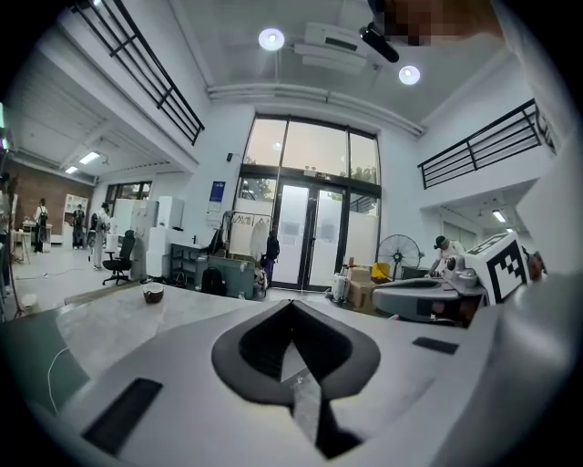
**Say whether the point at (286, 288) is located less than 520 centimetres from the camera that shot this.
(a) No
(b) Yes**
(b) Yes

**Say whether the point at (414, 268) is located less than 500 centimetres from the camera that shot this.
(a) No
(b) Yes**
(b) Yes

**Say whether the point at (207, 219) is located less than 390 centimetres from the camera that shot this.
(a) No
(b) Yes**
(b) Yes

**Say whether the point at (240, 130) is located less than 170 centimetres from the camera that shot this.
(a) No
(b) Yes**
(a) No

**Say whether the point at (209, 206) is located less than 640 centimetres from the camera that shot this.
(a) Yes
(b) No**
(a) Yes

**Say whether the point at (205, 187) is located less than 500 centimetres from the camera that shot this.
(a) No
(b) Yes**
(b) Yes

